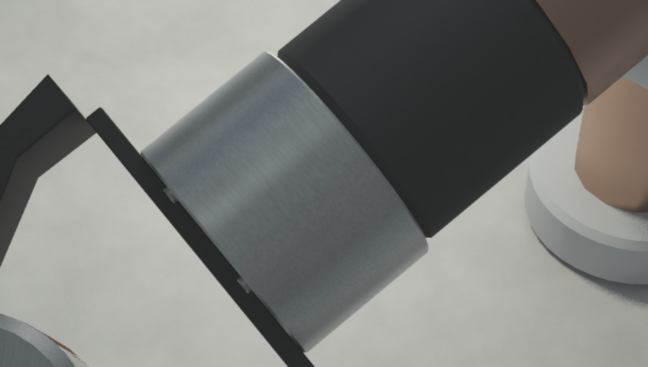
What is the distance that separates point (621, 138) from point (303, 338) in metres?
0.429

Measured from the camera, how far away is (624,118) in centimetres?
82.8

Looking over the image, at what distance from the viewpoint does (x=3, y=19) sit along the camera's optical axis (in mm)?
1034

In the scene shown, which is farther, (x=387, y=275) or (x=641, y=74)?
(x=641, y=74)

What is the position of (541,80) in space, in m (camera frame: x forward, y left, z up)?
(0.445, -0.061, 0.029)

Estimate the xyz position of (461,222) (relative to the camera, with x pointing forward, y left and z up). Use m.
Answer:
(0.913, -0.079, -0.022)

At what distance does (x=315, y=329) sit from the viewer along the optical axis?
449 millimetres

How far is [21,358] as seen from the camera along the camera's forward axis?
0.447 meters

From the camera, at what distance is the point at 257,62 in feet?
1.500

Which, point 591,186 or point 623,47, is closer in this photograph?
point 623,47

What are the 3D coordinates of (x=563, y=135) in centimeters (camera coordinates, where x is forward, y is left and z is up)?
(91.3, -13.8, 2.7)

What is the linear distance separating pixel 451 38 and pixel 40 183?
1.749 feet

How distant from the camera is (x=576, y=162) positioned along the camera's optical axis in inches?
34.99

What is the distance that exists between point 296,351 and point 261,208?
0.046m

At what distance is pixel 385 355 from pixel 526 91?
0.417m

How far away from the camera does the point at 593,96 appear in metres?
0.468

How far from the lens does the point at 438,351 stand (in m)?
0.847

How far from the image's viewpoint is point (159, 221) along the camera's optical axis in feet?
2.987

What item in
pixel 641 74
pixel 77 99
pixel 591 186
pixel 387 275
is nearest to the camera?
pixel 387 275

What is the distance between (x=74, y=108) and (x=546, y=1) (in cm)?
14.1

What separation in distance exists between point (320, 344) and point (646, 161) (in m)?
0.199

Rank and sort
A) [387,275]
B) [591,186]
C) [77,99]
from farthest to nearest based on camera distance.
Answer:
[77,99]
[591,186]
[387,275]

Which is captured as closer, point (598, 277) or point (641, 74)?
point (641, 74)
